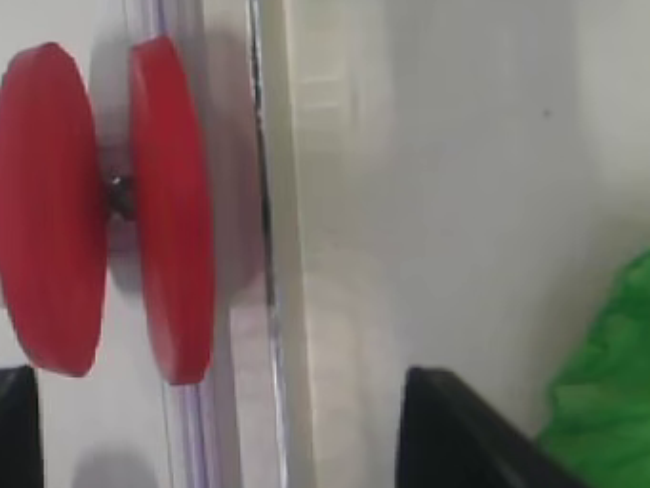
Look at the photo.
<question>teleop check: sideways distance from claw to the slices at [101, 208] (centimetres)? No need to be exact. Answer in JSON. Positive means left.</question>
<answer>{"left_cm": 3}</answer>
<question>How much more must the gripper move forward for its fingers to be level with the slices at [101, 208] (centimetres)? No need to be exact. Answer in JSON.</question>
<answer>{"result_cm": 14}</answer>
